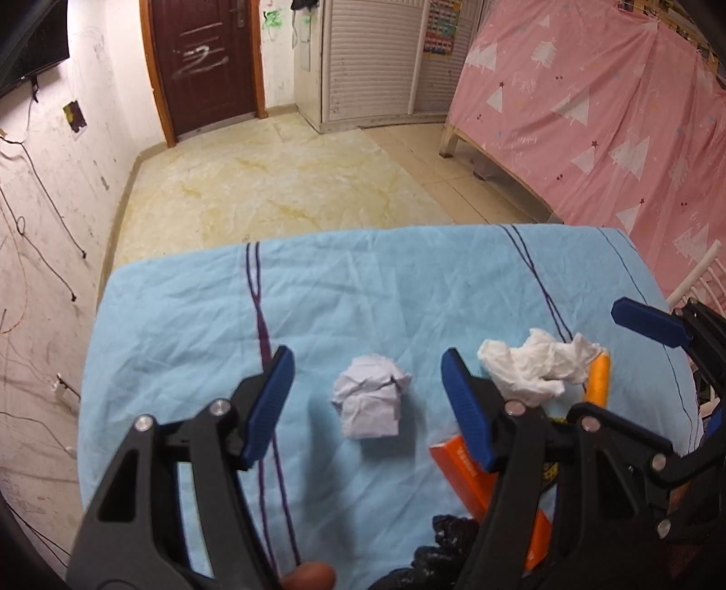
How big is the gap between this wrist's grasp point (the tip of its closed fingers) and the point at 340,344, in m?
0.03

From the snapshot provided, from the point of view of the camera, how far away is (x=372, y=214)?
1329mm

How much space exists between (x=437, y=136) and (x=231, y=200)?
5.214 ft

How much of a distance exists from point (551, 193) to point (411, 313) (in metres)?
1.40

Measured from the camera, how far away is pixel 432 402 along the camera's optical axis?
0.447 feet

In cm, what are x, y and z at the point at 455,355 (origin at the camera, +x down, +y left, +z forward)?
(2.9, -3.7, 11.0)

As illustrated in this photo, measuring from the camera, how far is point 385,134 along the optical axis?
1.86m

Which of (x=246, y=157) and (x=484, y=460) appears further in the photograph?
(x=246, y=157)

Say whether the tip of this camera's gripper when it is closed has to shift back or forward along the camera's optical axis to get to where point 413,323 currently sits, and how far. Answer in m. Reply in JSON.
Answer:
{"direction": "forward", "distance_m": 0.031}

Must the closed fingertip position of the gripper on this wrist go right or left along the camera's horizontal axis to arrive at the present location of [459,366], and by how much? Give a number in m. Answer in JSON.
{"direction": "right", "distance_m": 0.036}

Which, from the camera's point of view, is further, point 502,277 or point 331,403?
point 502,277

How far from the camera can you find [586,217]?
98.3 cm

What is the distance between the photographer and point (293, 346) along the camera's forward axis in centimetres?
14.7

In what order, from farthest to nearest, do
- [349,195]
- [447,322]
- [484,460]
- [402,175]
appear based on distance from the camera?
[402,175]
[349,195]
[447,322]
[484,460]

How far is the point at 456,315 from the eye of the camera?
6.59 inches

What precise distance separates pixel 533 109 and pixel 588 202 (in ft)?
1.80

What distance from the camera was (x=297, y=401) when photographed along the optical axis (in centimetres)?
13.1

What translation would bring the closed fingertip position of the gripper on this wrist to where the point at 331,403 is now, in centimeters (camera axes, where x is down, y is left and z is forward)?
(2.4, 1.8, 0.1)

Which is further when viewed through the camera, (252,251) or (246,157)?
(246,157)

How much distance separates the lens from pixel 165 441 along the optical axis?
6.0 cm

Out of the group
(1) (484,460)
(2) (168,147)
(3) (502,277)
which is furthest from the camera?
(2) (168,147)

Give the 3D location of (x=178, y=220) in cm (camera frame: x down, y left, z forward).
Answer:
(-35.7, 101.9, 122.8)

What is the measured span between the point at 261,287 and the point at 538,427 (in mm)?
160

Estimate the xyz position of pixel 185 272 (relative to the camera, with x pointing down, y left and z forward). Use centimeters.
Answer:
(-1.0, 12.6, 16.5)

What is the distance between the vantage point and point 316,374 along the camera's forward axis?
0.459 ft

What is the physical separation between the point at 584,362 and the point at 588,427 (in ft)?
0.25

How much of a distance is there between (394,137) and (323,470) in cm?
211.3
